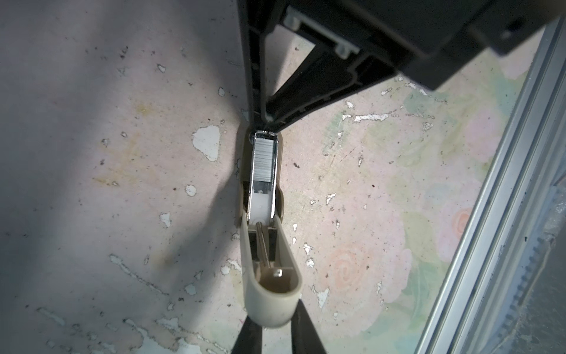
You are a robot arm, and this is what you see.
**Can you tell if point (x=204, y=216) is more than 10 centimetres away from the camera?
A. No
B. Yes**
B

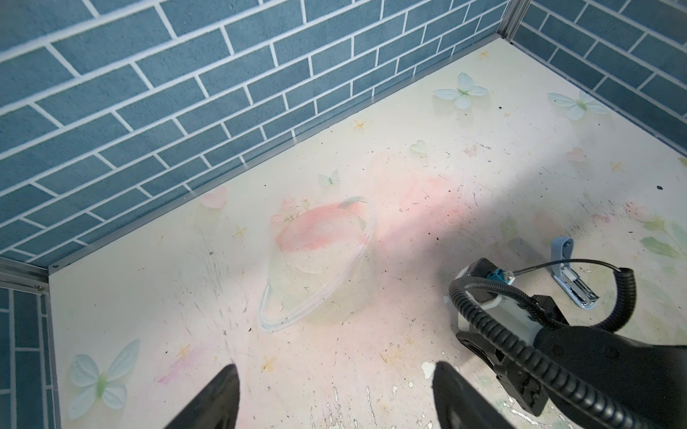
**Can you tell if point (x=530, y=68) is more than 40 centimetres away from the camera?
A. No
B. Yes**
B

